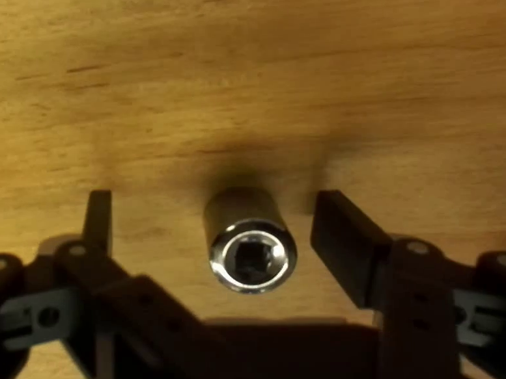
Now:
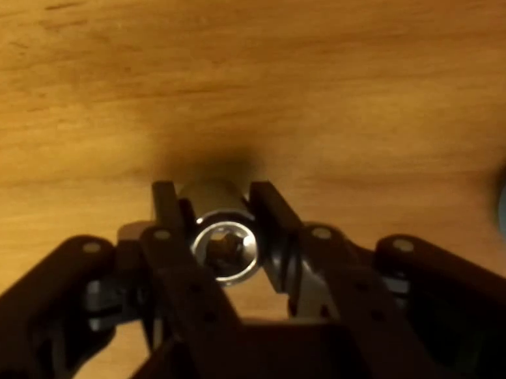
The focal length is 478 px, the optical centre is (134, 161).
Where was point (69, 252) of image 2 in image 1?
on the gripper
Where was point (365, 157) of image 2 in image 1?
[389, 216]
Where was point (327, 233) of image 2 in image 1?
on the gripper
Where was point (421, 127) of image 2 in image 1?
[446, 186]
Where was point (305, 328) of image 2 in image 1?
on the gripper
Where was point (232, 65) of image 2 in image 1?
[254, 126]
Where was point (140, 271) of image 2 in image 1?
on the gripper
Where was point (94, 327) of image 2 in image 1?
on the gripper
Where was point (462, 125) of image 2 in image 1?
[487, 185]
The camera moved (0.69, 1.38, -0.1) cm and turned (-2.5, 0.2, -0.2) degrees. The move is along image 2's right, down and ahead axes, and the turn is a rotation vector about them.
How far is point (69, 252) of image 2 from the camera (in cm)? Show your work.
Same point in image 1: it moves with the camera, so can't triangulate
Depth: about 11.6 cm
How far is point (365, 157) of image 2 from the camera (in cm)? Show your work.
Same point in image 1: (389, 216)
Lens distortion: small
With the camera's turn undone = (389, 216) rotated by (2.5, -0.2, 0.2) degrees = (386, 196)
Shift in y = 196 - 157 = 39 px
Pixels from centre = 196 - 161 = 35 px
Depth = (focal length * move down - pixels from centre * move ahead) / shift = (478 * 1.38 - 35 * (-0.1)) / 39 = (659.64 - (-3.5)) / 39 = 663.14 / 39 = 17.0 cm
